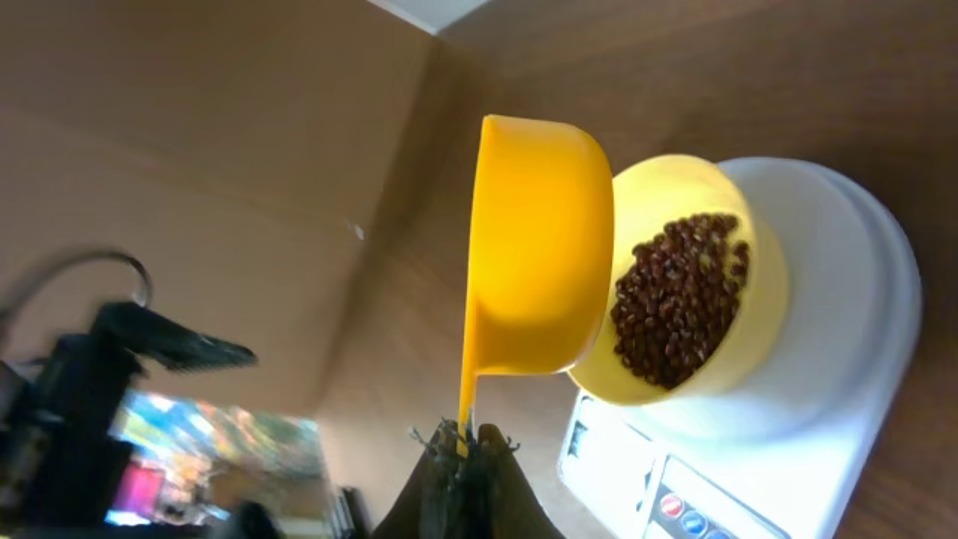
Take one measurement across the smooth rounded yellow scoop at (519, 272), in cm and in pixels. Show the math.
Actual size ≈ 2.8 cm
Endpoints: (469, 269), (608, 279)
Size in pixels = √((608 − 469)² + (279 − 269)²) = 139 px
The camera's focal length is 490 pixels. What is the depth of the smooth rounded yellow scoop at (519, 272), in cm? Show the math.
Distance from the camera = focal length × actual size / size in pixels = 490 × 2.8 / 139 = 9.9 cm
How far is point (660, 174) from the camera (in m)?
0.239
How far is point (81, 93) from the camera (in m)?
0.765
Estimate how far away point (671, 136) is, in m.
0.348
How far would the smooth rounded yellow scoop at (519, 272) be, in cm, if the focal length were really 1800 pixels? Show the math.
Distance from the camera = focal length × actual size / size in pixels = 1800 × 2.8 / 139 = 36.3 cm
